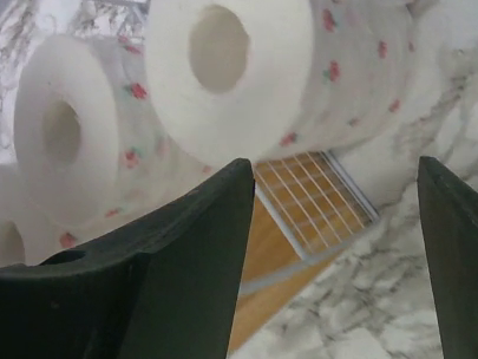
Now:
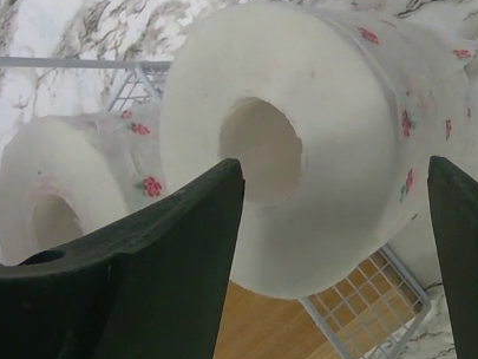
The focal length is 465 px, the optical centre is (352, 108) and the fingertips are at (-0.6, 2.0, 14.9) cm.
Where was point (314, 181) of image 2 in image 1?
[256, 67]
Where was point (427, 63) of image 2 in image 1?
out of view
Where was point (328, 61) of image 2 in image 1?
out of view
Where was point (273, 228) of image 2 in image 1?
[223, 108]
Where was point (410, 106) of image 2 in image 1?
[335, 11]
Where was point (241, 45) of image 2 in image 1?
out of view
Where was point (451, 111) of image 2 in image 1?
[387, 35]
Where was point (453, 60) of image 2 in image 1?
out of view
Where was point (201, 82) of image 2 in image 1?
out of view
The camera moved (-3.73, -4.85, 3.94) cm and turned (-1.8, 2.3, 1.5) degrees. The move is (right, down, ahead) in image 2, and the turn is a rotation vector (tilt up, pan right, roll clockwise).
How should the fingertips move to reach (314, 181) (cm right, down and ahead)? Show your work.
Same point in image 1: (256, 67)
Lens distortion: small
With the camera's turn undone = (256, 67) rotated by (1.8, -2.3, -1.5) degrees = (235, 55)
Disparity in y = 55 - 181 = -126 px
Pixels from centre = 55 - 108 = -53 px
Depth = (focal length · move down - pixels from centre · move ahead) / disparity = (465 · (-4.85) - (-53) · 3.94) / (-126) = (-2255.25 - (-208.82)) / (-126) = -2046.43 / (-126) = 16.2 cm
Right of the camera = (x - centre x) · depth / focal length = (314 - 352) · 16.2 / 465 = -1.3 cm
Down from the camera = (y - centre y) · depth / focal length = (181 - 108) · 16.2 / 465 = 2.5 cm
From the fingertips = (right, down, depth) - fingertips = (-1.3, 2.5, 16.2) - (-0.6, 2.0, 14.9) = (-0.7, 0.5, 1.3) cm
Is that point where the fingertips would close? maybe
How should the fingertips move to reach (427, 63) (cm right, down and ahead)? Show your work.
Same point in image 1: out of view, so can't triangulate
Depth ≈ 19.9 cm
Right of the camera = (x - centre x) · depth / focal length = (427 - 352) · 19.9 / 465 = 3.2 cm
Down from the camera = (y - centre y) · depth / focal length = (63 - 108) · 19.9 / 465 = -1.9 cm
From the fingertips = (right, down, depth) - fingertips = (3.2, -1.9, 19.9) - (-0.6, 2.0, 14.9) = (3.8, -3.9, 5.0) cm
Is that point where the fingertips would close? no
